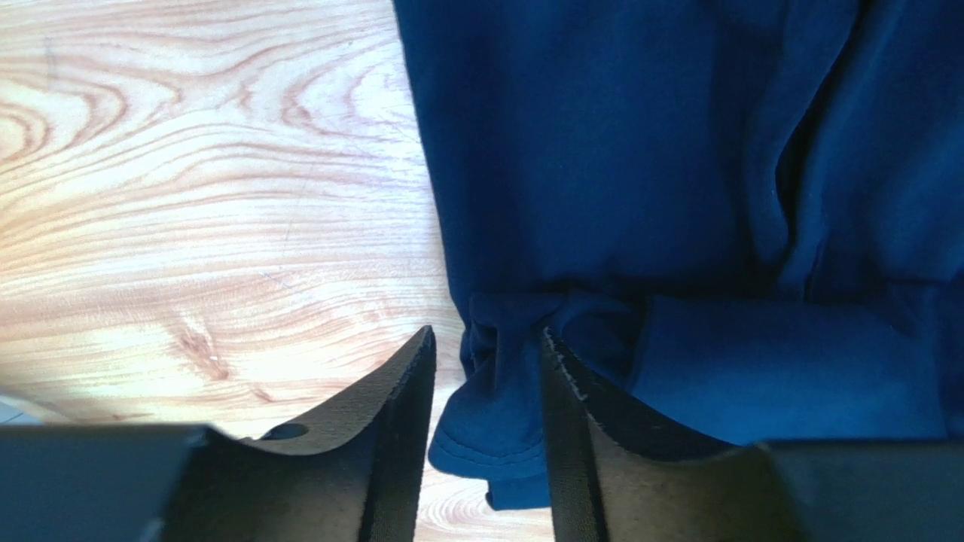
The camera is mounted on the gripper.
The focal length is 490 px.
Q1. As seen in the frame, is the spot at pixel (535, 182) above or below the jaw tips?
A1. The spot at pixel (535, 182) appears above the jaw tips in the frame.

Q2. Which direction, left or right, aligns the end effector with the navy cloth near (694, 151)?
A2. The answer is right.

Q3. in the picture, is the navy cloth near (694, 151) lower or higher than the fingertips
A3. The navy cloth near (694, 151) is higher in the picture.

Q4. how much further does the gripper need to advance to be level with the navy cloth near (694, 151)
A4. Estimated 1.5in.

